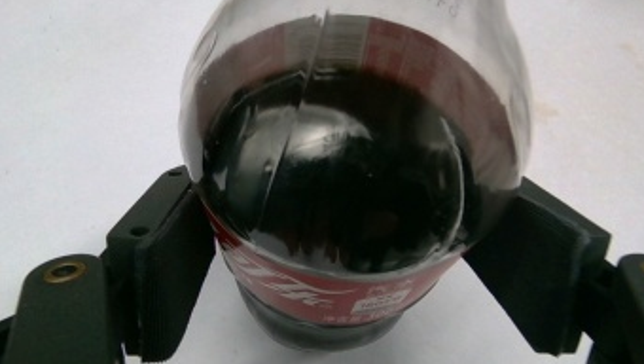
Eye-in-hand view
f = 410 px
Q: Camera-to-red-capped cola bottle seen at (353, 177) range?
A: 6.7 centimeters
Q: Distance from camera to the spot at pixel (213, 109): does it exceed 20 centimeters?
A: no
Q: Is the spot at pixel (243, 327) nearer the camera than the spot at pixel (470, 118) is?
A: no
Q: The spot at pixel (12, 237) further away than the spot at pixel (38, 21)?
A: no
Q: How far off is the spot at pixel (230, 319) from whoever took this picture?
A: 16.1 centimeters
